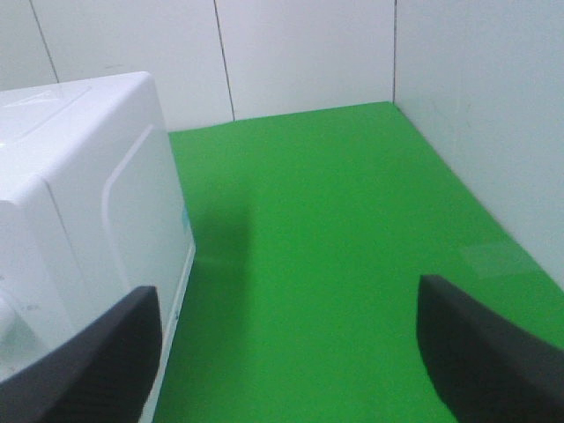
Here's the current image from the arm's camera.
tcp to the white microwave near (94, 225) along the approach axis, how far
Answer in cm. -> It's 17.8cm.
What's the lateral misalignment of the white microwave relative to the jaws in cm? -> Close to 12.5cm to the left.
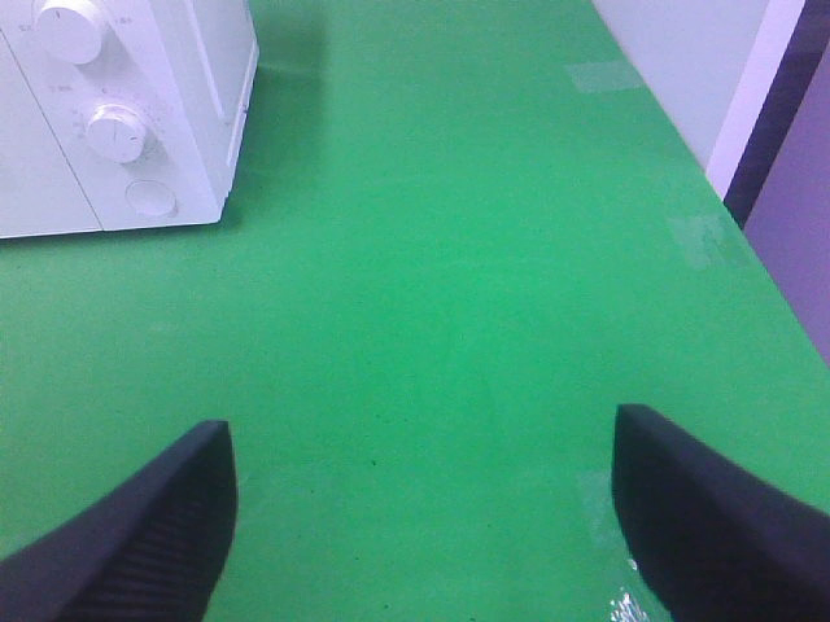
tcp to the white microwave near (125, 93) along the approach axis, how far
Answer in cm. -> It's 34.9cm.
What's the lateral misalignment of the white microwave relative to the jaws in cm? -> Close to 18.4cm to the left.
